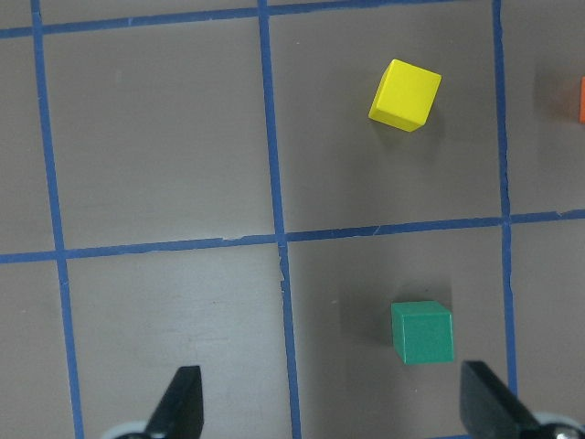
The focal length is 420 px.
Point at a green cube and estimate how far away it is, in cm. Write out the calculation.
Position in the image: (421, 324)
Edges: (421, 302), (424, 362)
Span in pixels = sqrt((424 - 421)^2 + (362 - 302)^2) = 60 px
True span: about 6.0 cm
Depth = focal length * true span / span in pixels = 420 * 6.0 / 60 = 42.0 cm
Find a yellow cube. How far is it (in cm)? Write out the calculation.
Position in the image: (407, 91)
Edges: (394, 127), (415, 66)
Span in pixels = sqrt((415 - 394)^2 + (127 - 66)^2) = 65 px
True span: about 6.0 cm
Depth = focal length * true span / span in pixels = 420 * 6.0 / 65 = 38.8 cm
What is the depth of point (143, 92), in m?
0.45
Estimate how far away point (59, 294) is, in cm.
46.1
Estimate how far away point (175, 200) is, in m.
0.46
